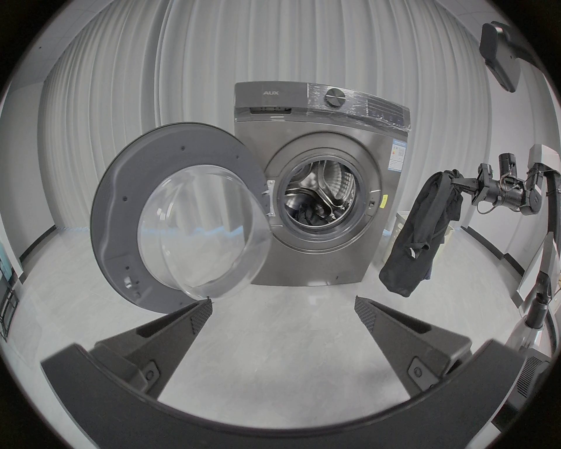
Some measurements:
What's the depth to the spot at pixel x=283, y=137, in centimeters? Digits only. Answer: 41.3
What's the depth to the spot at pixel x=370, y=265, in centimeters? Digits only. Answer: 86.7
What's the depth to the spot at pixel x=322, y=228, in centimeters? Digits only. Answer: 63.9
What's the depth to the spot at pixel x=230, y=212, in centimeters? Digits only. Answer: 32.7
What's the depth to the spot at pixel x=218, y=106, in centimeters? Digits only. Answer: 71.8
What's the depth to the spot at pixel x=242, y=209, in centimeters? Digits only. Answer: 34.0
